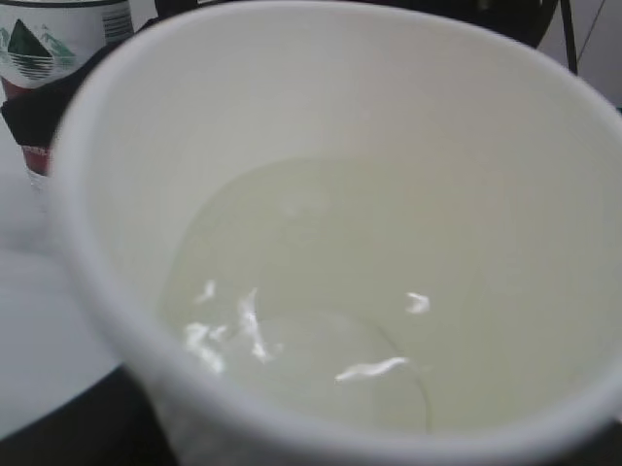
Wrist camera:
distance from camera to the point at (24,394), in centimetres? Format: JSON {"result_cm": 21}
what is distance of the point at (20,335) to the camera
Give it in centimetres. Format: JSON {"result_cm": 23}
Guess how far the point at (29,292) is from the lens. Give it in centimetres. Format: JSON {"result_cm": 26}
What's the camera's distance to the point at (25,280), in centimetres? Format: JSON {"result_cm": 26}
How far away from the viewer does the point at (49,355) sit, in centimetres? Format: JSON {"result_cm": 23}
